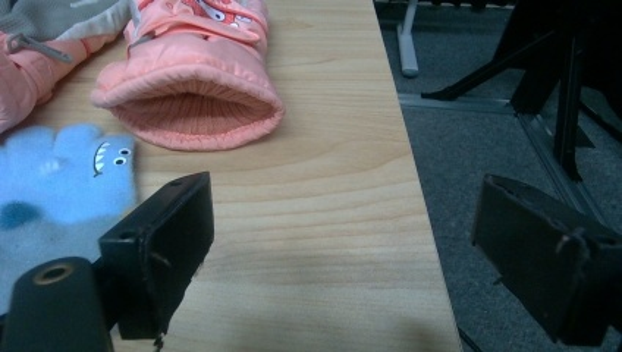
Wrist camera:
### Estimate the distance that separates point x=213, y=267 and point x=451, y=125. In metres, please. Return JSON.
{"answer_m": 1.203}

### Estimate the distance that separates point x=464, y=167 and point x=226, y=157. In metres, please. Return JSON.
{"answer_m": 1.008}

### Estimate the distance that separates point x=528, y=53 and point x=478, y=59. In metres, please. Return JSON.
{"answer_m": 0.549}

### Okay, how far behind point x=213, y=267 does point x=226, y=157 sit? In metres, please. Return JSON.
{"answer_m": 0.043}

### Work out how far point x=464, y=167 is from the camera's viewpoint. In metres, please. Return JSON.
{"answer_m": 1.020}

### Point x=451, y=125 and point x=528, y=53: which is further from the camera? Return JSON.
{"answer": "point x=451, y=125"}

